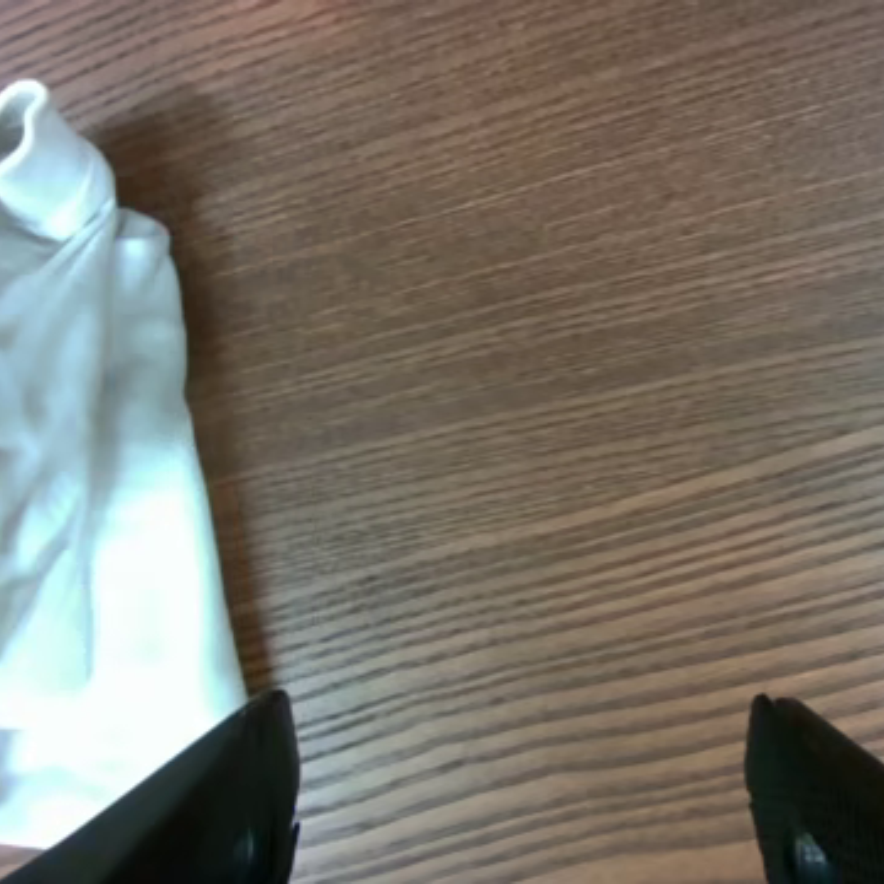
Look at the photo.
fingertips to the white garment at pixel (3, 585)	15.0 centimeters
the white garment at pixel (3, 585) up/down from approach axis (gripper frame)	down 3.4 centimeters
